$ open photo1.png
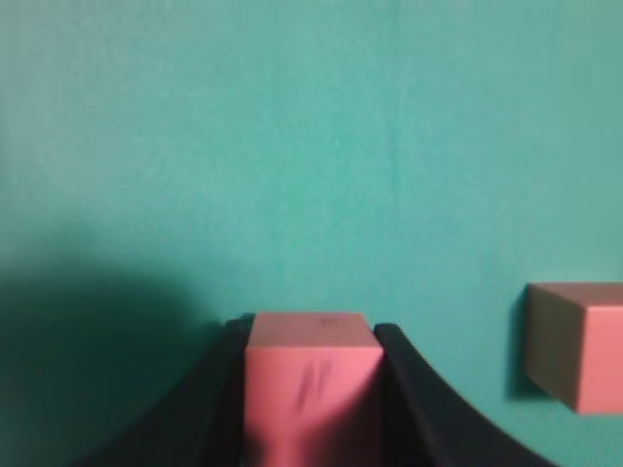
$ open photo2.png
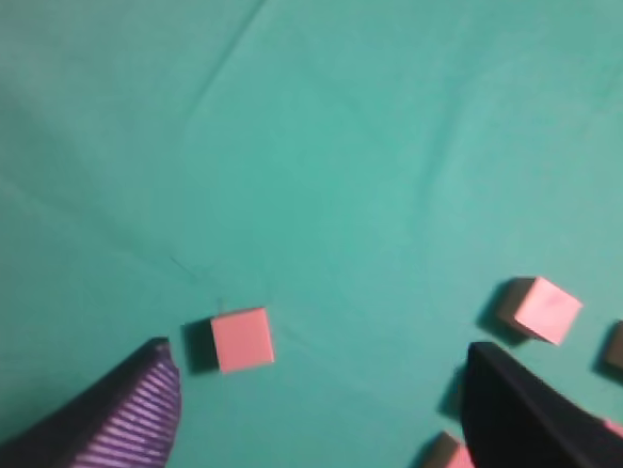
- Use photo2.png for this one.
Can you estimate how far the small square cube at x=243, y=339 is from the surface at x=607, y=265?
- 237 millimetres
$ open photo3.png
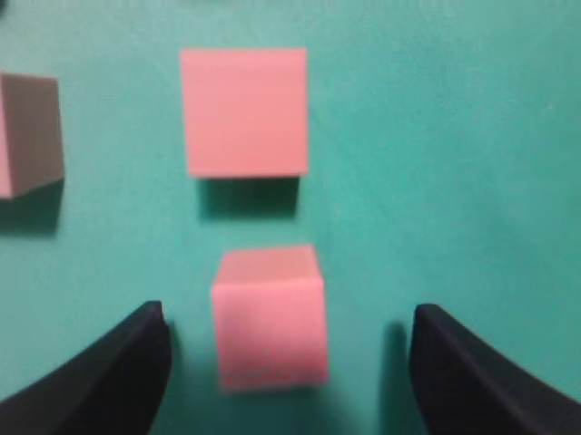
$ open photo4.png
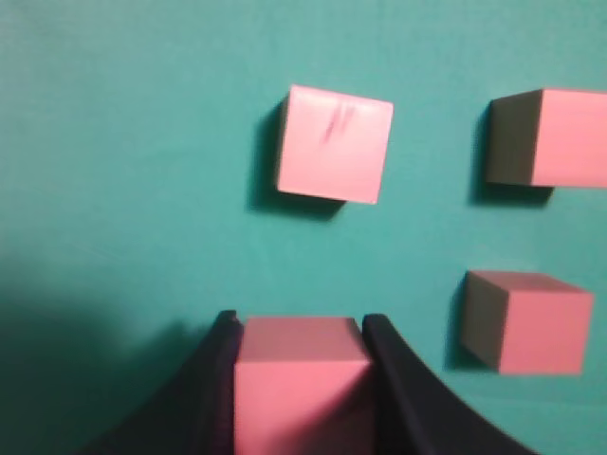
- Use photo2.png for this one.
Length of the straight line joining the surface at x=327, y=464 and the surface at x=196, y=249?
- 151 millimetres
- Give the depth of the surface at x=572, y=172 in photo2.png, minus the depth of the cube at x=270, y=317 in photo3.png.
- 225 millimetres
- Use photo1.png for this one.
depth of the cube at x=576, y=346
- 131 millimetres
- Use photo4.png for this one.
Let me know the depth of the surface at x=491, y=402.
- 186 millimetres
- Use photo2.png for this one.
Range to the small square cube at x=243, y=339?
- 286 millimetres
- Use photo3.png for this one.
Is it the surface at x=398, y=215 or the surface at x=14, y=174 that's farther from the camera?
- the surface at x=398, y=215
